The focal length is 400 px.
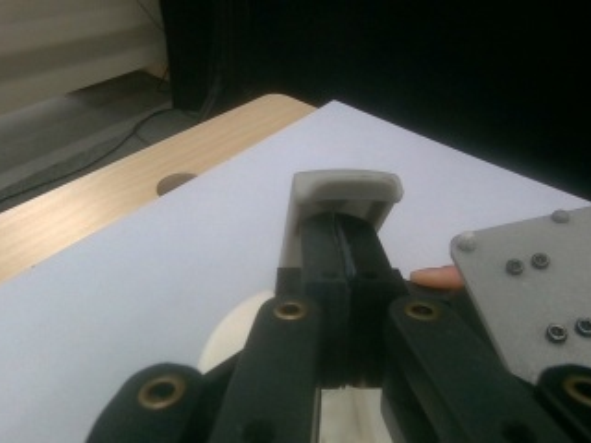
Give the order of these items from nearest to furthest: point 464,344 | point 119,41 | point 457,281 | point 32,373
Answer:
point 464,344, point 457,281, point 32,373, point 119,41

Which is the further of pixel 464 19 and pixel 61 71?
pixel 61 71

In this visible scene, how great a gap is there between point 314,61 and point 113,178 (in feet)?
1.979

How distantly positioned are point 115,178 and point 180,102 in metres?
1.358

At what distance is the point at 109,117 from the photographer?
1710 millimetres

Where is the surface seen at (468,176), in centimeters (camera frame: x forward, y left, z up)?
(43.0, -18.5, 4.9)

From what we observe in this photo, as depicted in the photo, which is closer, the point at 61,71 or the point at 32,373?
the point at 32,373

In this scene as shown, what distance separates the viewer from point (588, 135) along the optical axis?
581 mm

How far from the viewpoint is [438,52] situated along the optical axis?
66.8 cm

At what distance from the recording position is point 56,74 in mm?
1309

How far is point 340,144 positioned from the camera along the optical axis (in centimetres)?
45.5

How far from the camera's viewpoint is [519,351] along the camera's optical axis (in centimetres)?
8.7

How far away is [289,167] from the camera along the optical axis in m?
0.414

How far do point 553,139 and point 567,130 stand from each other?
23 millimetres

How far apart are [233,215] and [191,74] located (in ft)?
4.378

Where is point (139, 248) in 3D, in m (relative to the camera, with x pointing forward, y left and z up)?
(0.313, 0.122, -0.021)

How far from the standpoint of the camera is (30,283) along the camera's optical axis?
0.279 m

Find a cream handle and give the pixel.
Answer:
(346,187)
